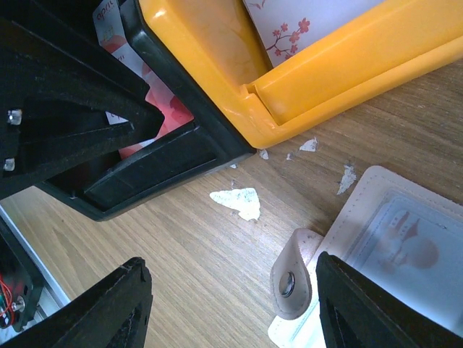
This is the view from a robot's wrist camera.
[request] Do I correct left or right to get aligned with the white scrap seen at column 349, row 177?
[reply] right
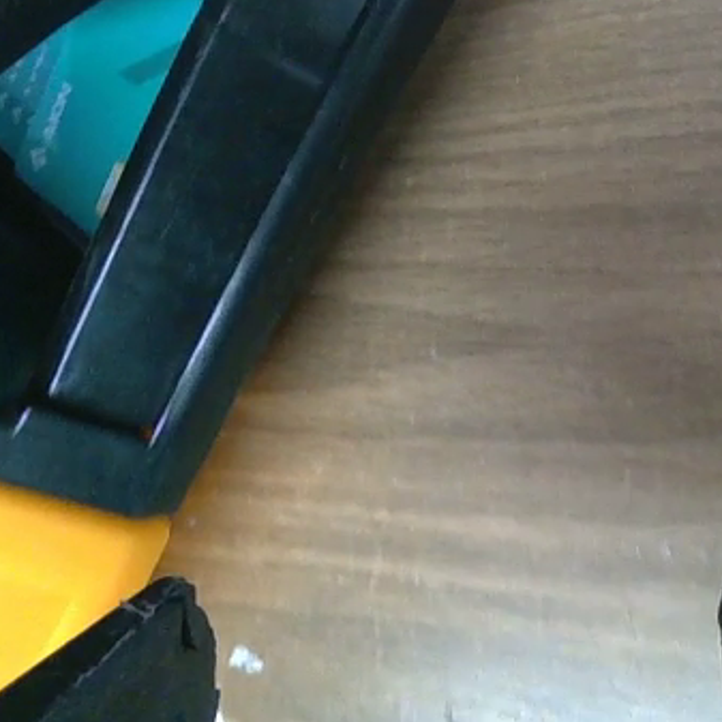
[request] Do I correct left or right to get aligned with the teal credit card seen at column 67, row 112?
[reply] left
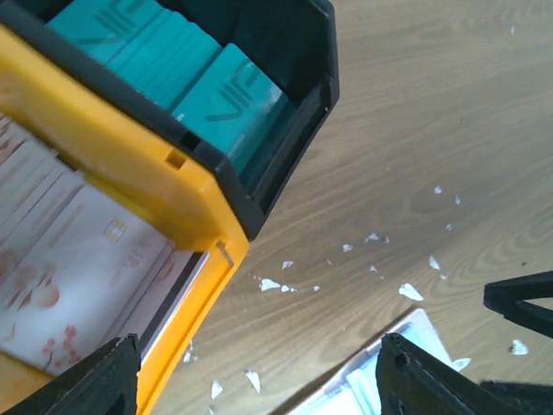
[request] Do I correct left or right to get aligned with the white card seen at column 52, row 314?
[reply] left
